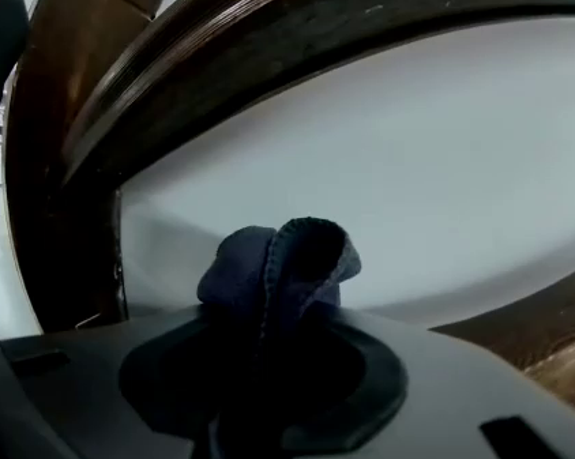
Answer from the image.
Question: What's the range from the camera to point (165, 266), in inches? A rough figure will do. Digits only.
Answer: 9

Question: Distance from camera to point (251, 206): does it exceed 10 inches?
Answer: nope

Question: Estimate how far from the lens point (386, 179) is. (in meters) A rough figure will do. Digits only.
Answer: 0.13

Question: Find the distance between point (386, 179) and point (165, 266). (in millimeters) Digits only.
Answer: 239

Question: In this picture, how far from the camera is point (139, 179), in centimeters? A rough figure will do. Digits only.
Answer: 20

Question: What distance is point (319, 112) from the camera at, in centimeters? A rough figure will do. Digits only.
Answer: 13

